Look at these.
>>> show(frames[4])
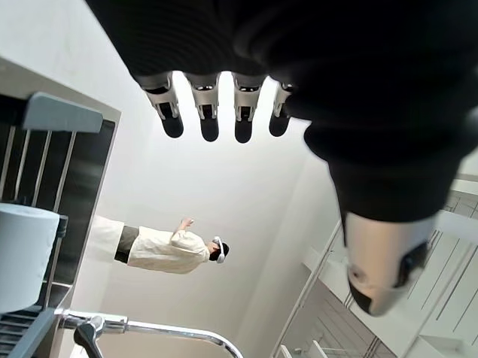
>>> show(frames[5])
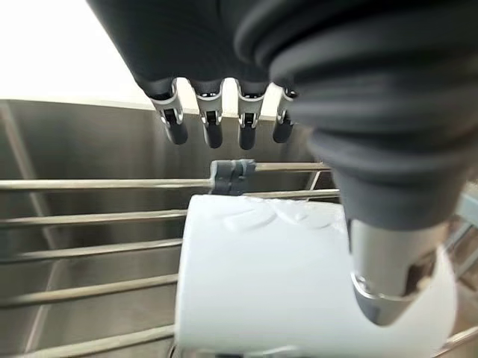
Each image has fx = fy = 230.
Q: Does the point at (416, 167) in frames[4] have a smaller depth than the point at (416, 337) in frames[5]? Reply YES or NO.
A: YES
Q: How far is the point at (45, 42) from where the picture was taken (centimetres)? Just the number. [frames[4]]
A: 17.9
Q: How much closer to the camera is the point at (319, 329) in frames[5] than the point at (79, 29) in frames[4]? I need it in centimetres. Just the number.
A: 13.1
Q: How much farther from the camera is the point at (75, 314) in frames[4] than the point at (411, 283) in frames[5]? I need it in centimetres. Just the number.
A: 39.5
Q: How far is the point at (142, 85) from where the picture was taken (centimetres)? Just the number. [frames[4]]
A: 11.6
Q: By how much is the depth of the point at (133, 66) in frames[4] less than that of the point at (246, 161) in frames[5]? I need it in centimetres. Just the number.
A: 9.2
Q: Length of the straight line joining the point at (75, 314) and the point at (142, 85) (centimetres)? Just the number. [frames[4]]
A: 55.0
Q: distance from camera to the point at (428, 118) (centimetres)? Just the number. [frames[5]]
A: 4.2
